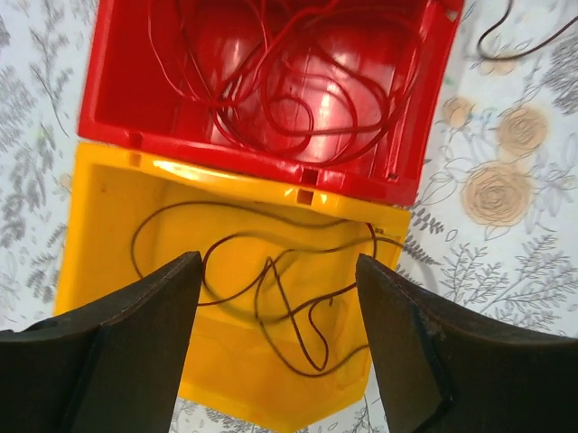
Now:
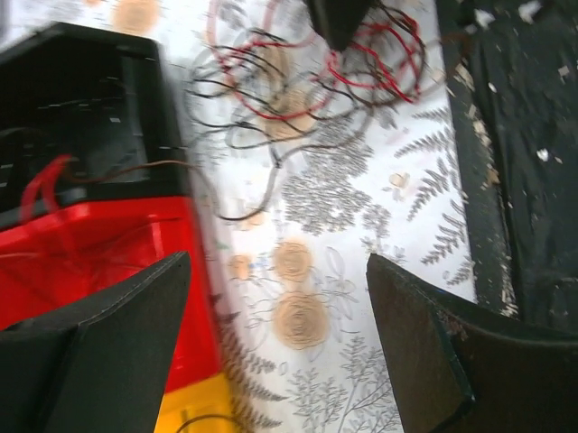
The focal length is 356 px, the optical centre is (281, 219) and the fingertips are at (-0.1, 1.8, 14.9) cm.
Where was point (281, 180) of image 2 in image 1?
[563, 33]
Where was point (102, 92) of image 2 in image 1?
out of view
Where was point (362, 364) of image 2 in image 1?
[539, 263]
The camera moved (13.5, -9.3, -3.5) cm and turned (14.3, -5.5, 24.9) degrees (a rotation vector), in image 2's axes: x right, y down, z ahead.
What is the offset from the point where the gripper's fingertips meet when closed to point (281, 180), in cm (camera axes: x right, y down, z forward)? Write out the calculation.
Same point in image 1: (563, 33)
Lens distortion: small
Without the rotation = (563, 33) rotated by (-14.3, 5.5, -24.9) degrees = (497, 26)
Disparity in x = 497 - 281 = 216 px
Pixels from centre = 497 - 281 = 216 px
Depth = (focal length · move right - pixels from centre · move ahead) / disparity = (356 · 13.5 - 216 · (-3.5)) / 216 = (4806 - (-756)) / 216 = 5562 / 216 = 25.8 cm
Right of the camera = (x - centre x) · depth / focal length = (281 - 281) · 25.8 / 356 = 0.0 cm
Down from the camera = (y - centre y) · depth / focal length = (180 - 219) · 25.8 / 356 = -2.8 cm
From the fingertips = (right, down, depth) - fingertips = (0.0, -2.8, 25.8) - (-0.1, 1.8, 14.9) = (0.1, -4.6, 10.9) cm
Between the fingers? no
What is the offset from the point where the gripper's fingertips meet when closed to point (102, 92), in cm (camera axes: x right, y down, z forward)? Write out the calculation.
Same point in image 1: out of view, so can't triangulate
Depth by eye ≈ 28.6 cm
Right of the camera ≈ -14.6 cm
Down from the camera ≈ -10.4 cm
From the fingertips = (right, down, depth) - fingertips = (-14.6, -10.4, 28.6) - (-0.1, 1.8, 14.9) = (-14.5, -12.2, 13.7) cm
Between the fingers? no
